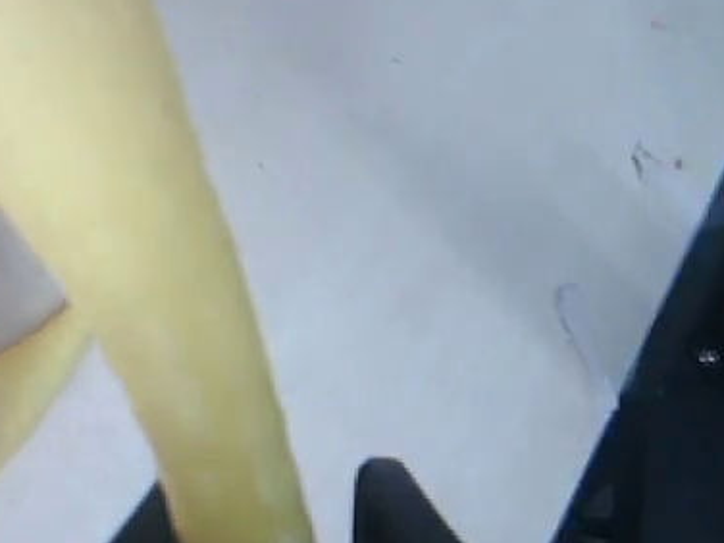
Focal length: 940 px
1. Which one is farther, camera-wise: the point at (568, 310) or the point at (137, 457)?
point at (568, 310)
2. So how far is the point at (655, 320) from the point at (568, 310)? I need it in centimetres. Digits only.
5.9
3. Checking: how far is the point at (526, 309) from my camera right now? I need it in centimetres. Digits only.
47.3
